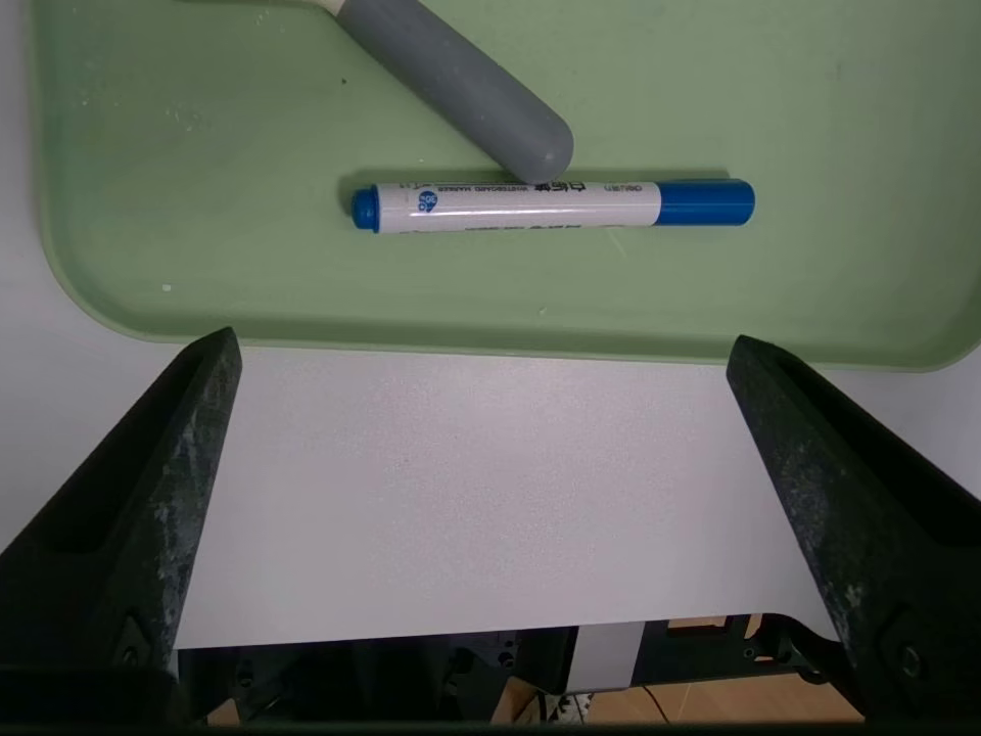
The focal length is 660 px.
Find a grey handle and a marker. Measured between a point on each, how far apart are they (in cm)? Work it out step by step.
Grey handle: pixel (463, 92), depth ≈ 20.1 cm
Marker: pixel (533, 204), depth ≈ 22.1 cm
Offset across the image ≈ 3.8 cm
Depth offset = 22.1 − 20.1 = 2.0 cm
Total distance = √(offset across the image² + depth offset²) = √(3.8² + 2.0²) = 4.3 cm
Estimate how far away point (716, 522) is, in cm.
31.2
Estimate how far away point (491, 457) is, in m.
0.27
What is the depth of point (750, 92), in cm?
23.9
